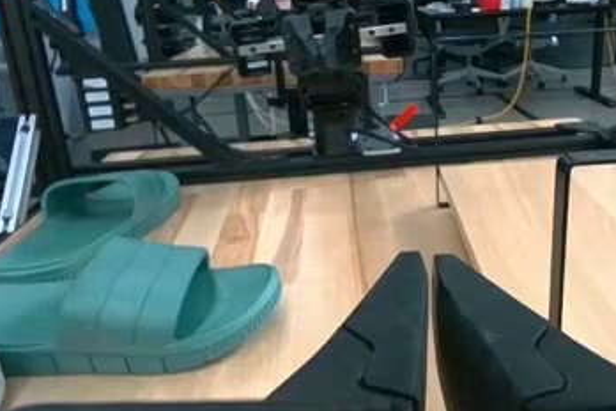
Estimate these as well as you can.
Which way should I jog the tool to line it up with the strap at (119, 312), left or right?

left

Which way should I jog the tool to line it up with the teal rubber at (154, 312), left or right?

left

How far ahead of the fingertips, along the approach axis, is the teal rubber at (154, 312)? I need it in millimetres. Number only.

226

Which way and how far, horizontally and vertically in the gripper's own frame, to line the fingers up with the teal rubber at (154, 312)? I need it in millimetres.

left: 163 and down: 161

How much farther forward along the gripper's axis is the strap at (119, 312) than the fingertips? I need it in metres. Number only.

0.223

